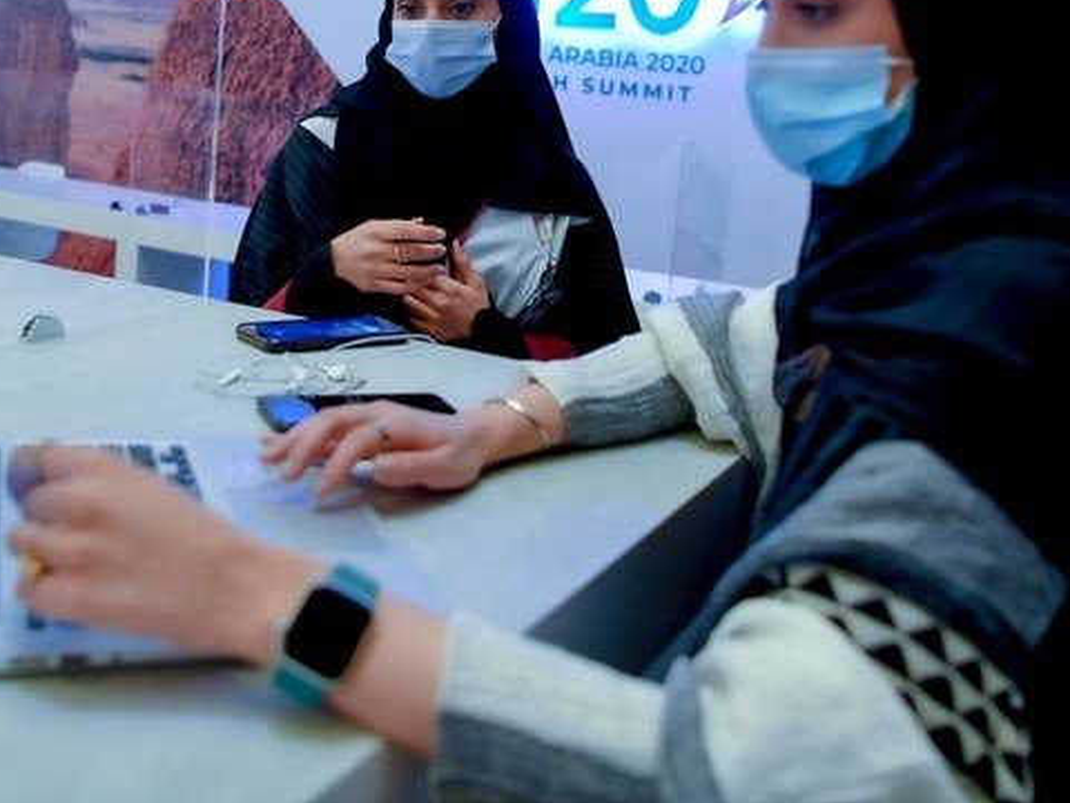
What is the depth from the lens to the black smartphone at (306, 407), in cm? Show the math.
Edges: (258, 415), (438, 395)
True span parallel to the image plane ≈ 16.7 cm
Span in pixels = √((438 − 258)² + (415 − 395)²) = 181 px
Focal length ≈ 1050 px
Depth = focal length × true span ÷ span in pixels = 1050 × 16.7 ÷ 181 = 96.9 cm
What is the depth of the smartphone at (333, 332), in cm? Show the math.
Edges: (238, 338), (406, 330)
True span parallel to the image plane ≈ 19.9 cm
Span in pixels = √((406 − 238)² + (338 − 330)²) = 168 px
Depth = focal length × true span ÷ span in pixels = 1050 × 19.9 ÷ 168 = 124.4 cm
